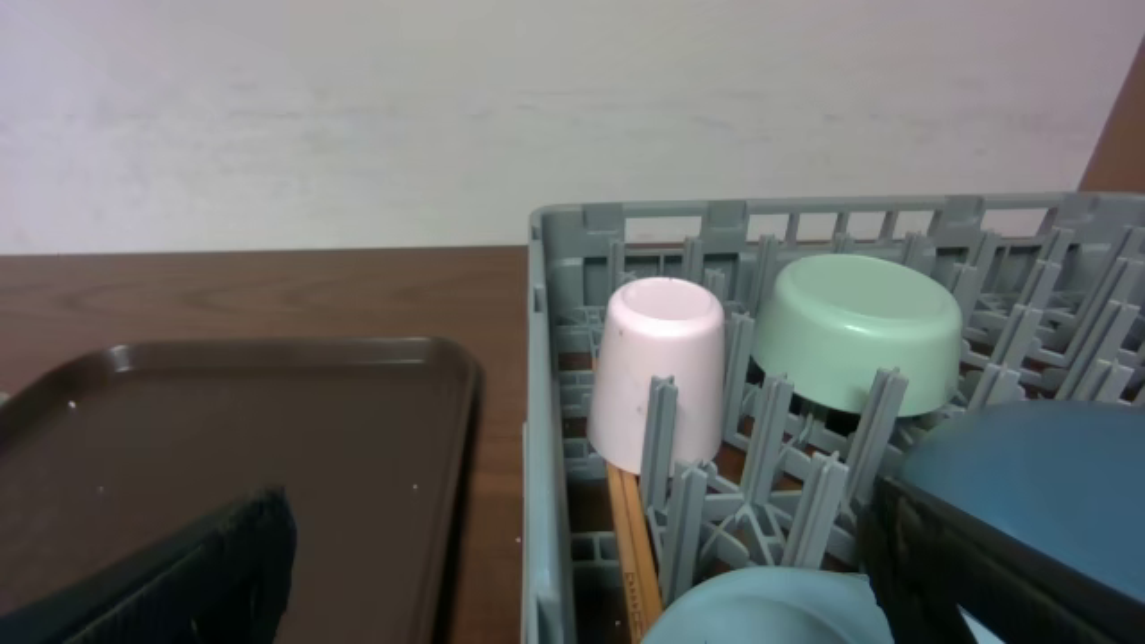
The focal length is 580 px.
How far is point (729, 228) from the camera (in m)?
0.44
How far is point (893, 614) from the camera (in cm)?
8.4
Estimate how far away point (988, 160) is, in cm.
57.5
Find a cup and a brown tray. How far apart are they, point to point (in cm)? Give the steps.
Cup: at (662, 340), depth ≈ 26.3 cm
Brown tray: at (165, 426), depth ≈ 36.6 cm
Difference in the image plane ≈ 30.4 cm
Depth difference = 36.6 - 26.3 = 10.3 cm
Distance = √(difference in the image plane² + depth difference²) = √(30.4² + 10.3²) = 32.1 cm
